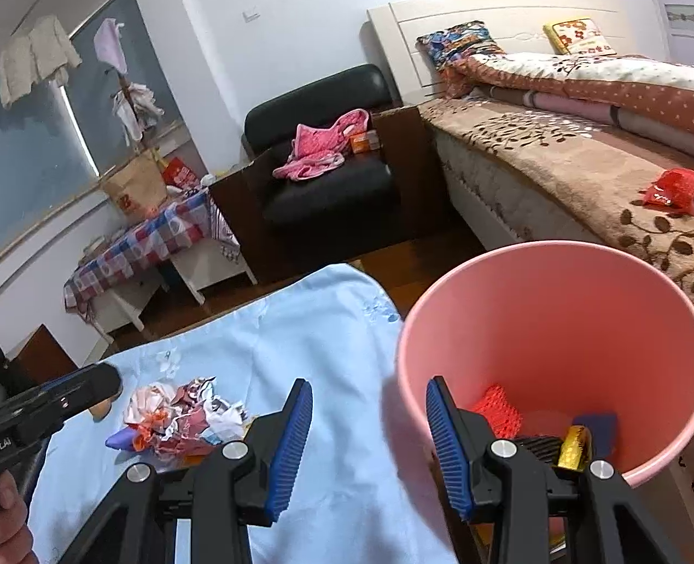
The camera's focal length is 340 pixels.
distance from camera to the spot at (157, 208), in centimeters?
about 158.5 centimeters

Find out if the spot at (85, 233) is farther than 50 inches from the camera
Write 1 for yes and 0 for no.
1

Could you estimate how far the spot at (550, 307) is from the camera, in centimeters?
about 27.2 centimeters

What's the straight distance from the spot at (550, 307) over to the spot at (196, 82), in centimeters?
about 208.0 centimeters

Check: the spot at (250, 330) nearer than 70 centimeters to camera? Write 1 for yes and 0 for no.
1

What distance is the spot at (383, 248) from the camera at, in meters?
about 1.443 meters

